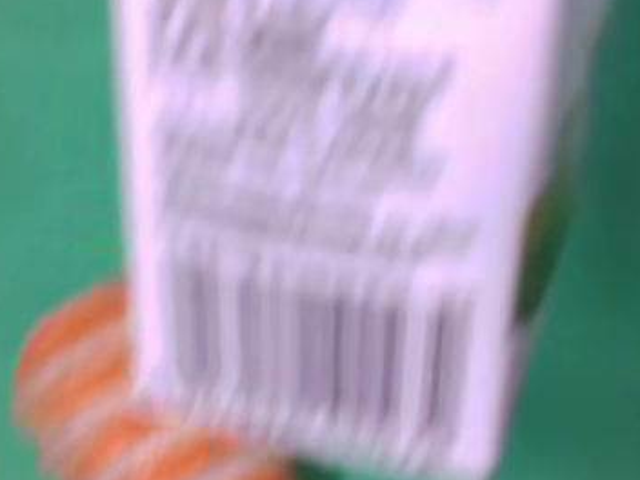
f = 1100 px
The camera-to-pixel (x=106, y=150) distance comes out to 389 mm.
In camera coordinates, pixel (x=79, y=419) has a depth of 322 mm.
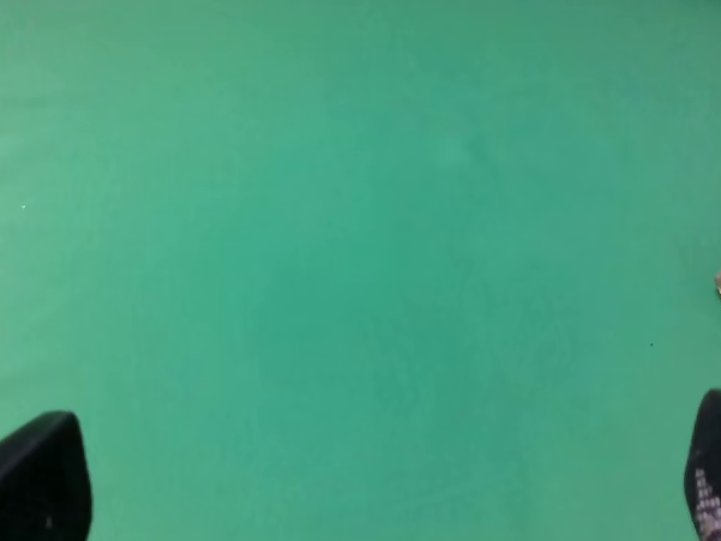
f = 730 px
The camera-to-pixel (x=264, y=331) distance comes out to 392 mm.
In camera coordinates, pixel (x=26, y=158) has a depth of 462 mm.
